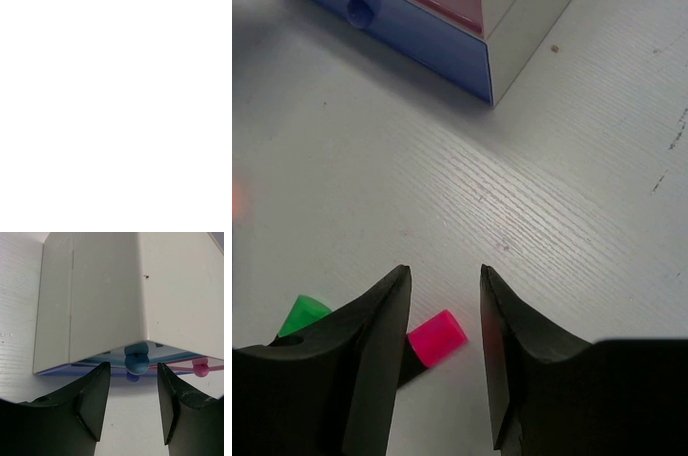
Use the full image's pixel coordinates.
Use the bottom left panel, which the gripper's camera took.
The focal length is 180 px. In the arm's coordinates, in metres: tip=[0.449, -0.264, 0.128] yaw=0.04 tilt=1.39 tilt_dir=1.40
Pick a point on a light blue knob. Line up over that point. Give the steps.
Light blue knob: at (136, 363)
Going straight down, the gripper lands at: (133, 366)
Gap right in the image ≈ -0.010 m
Gap up in the image ≈ -0.003 m
Image right, in the arm's axes = (cos(yaw), sin(yaw)) = (cos(0.04), sin(0.04)) = (0.999, 0.040)
Image up, in the arm's axes = (-sin(yaw), cos(yaw)) = (-0.040, 0.999)
Move = gap right · image right + gap up · image up = -0.010 · (0.999, 0.040) + (-0.003) · (-0.040, 0.999) = (-0.010, -0.003) m
Target = tip + move = (0.449, -0.264) + (-0.010, -0.003) = (0.439, -0.267) m
Length of the move = √((-0.010)² + (-0.003)²) = 0.010 m
Lined up to begin with (within 0.02 m)? 0.010 < 0.02, so yes
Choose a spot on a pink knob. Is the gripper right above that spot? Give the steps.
Pink knob: at (200, 368)
Going straight down, the gripper lands at: (133, 366)
Gap right in the image ≈ 0.101 m
Gap up in the image ≈ 0.018 m
Image right, in the arm's axes = (cos(yaw), sin(yaw)) = (cos(0.04), sin(0.04)) = (0.999, 0.040)
Image up, in the arm's axes = (-sin(yaw), cos(yaw)) = (-0.040, 0.999)
Move = gap right · image right + gap up · image up = 0.101 · (0.999, 0.040) + 0.018 · (-0.040, 0.999) = (0.100, 0.022) m
Target = tip + move = (0.449, -0.264) + (0.100, 0.022) = (0.549, -0.242) m
Length of the move = √(0.100² + 0.022²) = 0.102 m
Lined up (within 0.02 m)? 0.102 ≥ 0.02, so no
